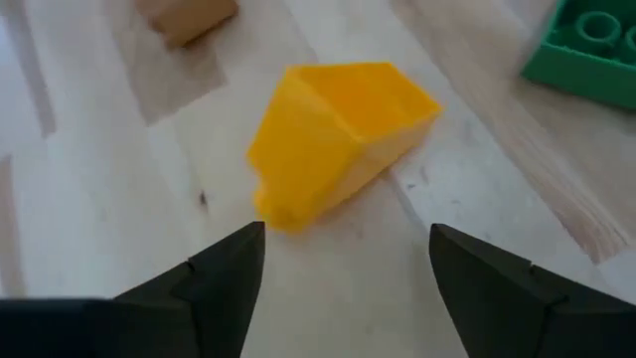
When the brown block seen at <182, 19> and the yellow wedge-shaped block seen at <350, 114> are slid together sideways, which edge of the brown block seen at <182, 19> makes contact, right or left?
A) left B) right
B
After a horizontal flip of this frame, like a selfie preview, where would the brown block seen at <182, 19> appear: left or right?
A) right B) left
A
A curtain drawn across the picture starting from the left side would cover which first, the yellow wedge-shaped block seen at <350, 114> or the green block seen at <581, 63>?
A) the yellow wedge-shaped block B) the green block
A
